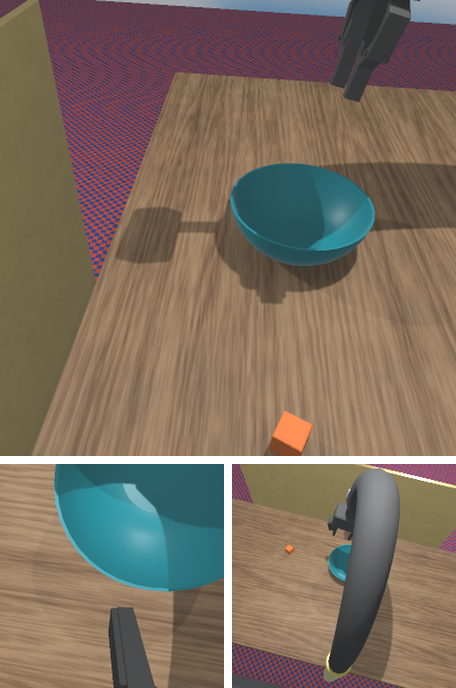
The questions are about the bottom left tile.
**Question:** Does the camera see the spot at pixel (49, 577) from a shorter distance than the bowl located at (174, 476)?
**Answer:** No

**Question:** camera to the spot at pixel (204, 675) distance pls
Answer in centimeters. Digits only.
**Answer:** 41.0

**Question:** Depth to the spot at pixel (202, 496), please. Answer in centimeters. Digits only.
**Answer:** 30.1

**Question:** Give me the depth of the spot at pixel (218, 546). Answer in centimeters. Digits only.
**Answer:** 29.1

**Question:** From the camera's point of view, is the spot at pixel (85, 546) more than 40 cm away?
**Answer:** No

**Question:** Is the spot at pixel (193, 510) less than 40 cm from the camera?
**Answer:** Yes

